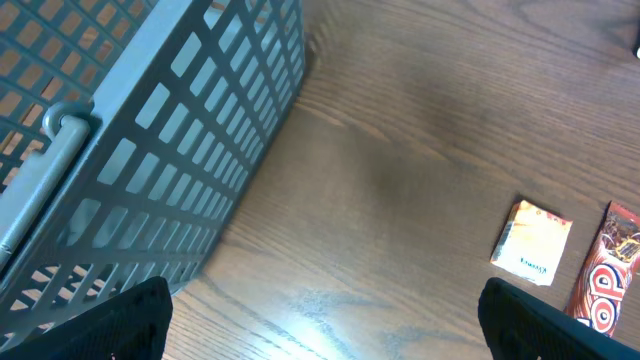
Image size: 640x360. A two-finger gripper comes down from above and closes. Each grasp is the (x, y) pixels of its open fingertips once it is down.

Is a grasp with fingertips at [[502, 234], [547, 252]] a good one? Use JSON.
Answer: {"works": false, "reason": "too_narrow"}

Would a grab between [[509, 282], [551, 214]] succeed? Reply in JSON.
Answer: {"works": true}

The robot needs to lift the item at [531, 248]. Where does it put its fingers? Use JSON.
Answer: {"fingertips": [[495, 209], [571, 230]]}

